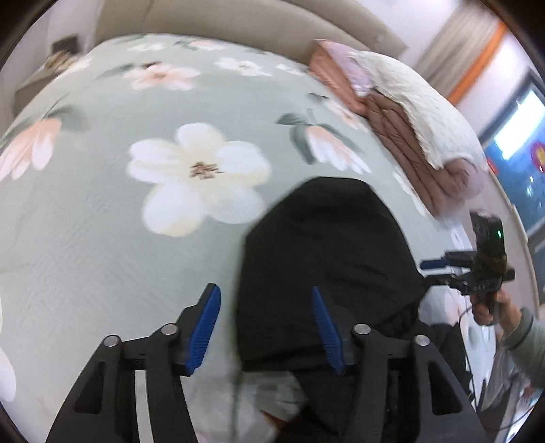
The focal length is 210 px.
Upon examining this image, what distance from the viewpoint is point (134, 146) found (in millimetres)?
225

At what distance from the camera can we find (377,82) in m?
0.634

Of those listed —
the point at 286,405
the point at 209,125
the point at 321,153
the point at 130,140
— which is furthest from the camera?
the point at 321,153

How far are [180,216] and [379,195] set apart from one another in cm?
39.0

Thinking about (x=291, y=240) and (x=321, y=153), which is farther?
(x=321, y=153)

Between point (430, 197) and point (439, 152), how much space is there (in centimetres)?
15.3

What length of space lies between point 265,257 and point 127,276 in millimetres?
130

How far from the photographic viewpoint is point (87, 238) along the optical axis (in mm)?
150

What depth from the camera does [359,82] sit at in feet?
2.192

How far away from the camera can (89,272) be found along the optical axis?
5.43 inches

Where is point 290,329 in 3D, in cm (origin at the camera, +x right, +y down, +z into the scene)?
(1.8, 7.7, 15.2)

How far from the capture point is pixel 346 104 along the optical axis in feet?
2.432

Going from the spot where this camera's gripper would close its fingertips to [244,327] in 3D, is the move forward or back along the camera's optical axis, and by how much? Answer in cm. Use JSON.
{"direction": "forward", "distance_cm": 3.2}

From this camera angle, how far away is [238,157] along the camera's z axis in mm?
285

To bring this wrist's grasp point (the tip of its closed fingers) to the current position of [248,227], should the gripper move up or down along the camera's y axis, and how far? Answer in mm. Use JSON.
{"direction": "up", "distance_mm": 40}

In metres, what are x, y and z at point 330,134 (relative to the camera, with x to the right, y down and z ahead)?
(0.152, -0.236, 0.462)

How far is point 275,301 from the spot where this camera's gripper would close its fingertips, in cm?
4.7

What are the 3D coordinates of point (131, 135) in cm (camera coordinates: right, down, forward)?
(-19.5, -13.7, 23.2)

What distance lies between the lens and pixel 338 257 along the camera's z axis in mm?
202

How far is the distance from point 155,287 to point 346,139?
538 millimetres

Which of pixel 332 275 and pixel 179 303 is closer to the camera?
pixel 179 303

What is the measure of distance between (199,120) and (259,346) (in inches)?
12.98

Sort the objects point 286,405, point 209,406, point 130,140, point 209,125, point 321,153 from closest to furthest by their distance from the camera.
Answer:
point 209,406 → point 286,405 → point 130,140 → point 209,125 → point 321,153

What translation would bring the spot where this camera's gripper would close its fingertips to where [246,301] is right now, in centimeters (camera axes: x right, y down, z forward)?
(-1.9, 2.6, 4.4)

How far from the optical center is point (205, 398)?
0.424 feet

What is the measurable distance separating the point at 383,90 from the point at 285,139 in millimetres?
647

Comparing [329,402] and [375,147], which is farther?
[375,147]
